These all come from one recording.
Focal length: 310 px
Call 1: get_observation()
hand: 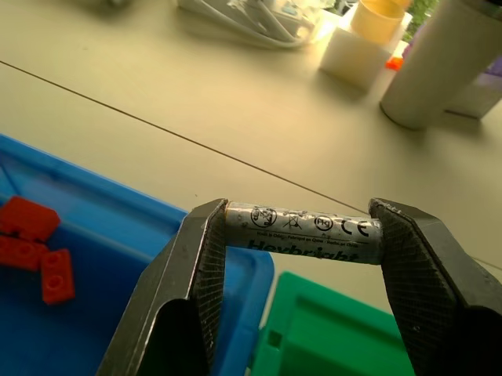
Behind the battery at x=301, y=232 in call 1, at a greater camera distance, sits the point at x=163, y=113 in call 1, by 21.3 centimeters.
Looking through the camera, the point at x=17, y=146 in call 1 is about 19.5 centimeters away.
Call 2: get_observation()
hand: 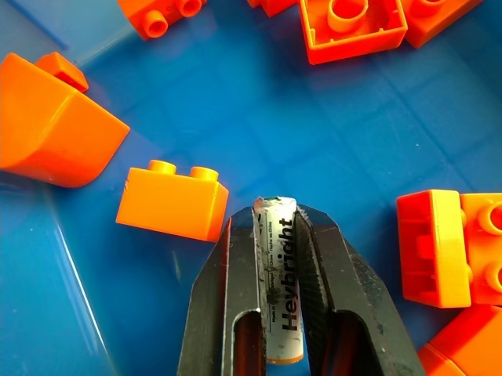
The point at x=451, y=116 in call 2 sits 11.7 centimeters from the camera.
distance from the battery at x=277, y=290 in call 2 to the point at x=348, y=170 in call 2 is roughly 5.6 centimeters
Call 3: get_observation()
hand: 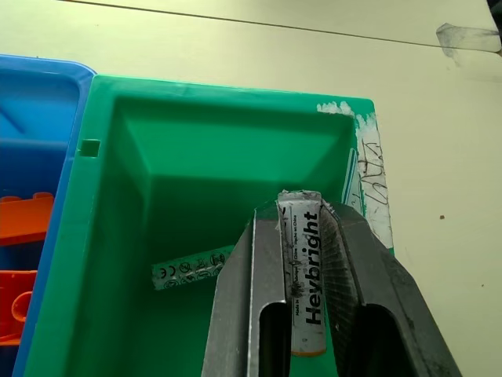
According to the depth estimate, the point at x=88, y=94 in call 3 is 11.0 centimeters from the camera.
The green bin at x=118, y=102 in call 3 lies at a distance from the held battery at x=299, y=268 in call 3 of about 8.7 centimeters.
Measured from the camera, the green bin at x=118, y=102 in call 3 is 11.4 centimeters away.
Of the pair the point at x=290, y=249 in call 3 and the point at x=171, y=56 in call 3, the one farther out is the point at x=171, y=56 in call 3.
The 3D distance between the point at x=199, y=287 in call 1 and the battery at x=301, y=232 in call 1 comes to 3.9 centimeters.
